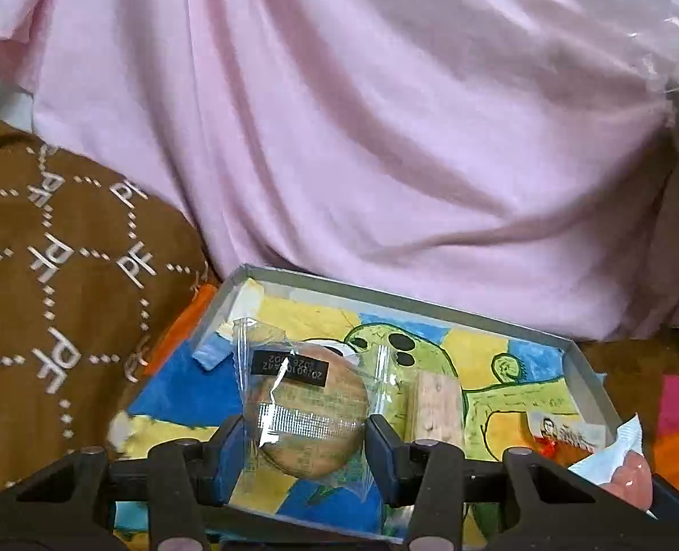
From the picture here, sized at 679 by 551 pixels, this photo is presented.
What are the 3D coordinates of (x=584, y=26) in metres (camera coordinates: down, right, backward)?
(-0.312, 0.302, -0.395)

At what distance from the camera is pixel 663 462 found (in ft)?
0.841

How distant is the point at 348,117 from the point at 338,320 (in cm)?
20.0

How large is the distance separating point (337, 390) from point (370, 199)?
295 millimetres

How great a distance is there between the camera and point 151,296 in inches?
11.55

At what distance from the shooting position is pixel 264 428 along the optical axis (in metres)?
0.134

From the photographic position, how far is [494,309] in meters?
0.425

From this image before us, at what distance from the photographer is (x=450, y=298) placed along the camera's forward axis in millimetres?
426

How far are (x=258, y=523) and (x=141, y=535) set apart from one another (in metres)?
0.074

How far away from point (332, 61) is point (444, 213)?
0.614 feet

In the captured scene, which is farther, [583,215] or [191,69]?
[583,215]

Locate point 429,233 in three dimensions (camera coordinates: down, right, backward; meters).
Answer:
(-0.042, 0.089, -0.416)

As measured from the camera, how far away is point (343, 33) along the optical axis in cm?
38.5

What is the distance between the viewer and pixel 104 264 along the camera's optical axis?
10.57 inches

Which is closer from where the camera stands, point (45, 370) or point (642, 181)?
point (45, 370)

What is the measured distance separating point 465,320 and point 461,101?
0.749ft

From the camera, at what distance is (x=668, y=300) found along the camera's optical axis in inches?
16.66

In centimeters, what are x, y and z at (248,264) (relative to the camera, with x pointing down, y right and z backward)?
(-1.1, -8.6, -39.9)

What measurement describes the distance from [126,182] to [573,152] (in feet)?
1.505

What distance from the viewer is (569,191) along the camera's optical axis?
0.416 m

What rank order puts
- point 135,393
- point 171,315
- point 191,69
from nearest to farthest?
point 135,393 < point 171,315 < point 191,69

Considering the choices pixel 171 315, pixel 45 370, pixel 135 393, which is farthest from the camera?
pixel 171 315

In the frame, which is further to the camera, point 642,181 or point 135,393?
point 642,181
